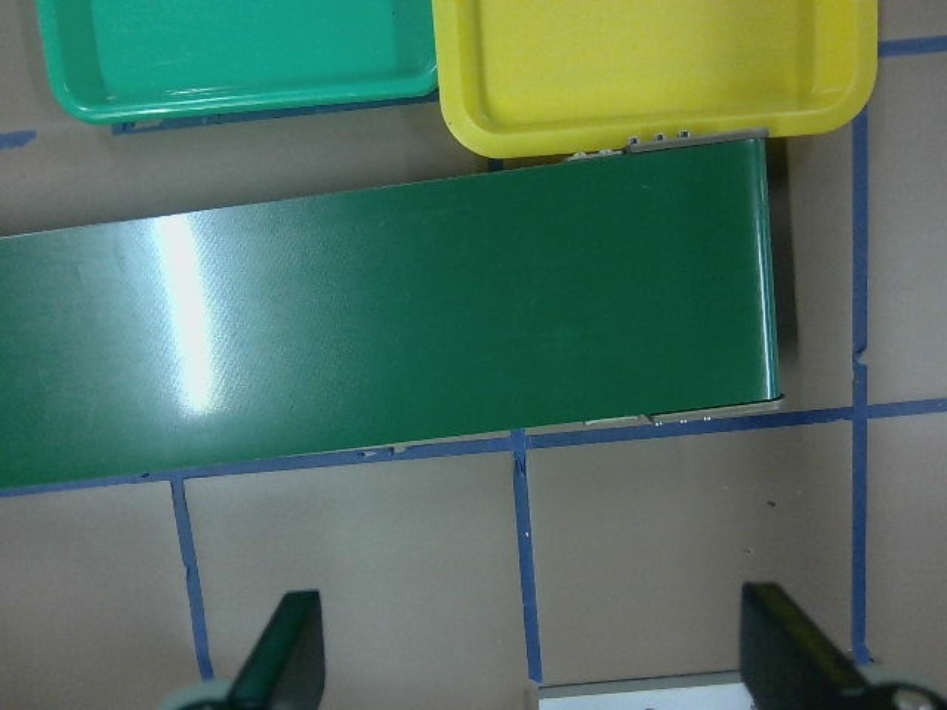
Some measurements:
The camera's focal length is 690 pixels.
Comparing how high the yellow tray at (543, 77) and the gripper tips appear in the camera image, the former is higher.
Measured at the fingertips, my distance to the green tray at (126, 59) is 17.6 inches.
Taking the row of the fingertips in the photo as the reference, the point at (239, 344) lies above it.
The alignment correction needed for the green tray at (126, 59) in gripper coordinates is 9.4 inches to the left and 8.5 inches up.
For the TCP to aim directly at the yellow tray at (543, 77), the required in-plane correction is 1.2 inches to the right and 8.0 inches up.
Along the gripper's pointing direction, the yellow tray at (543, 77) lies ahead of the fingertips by 12.2 inches.
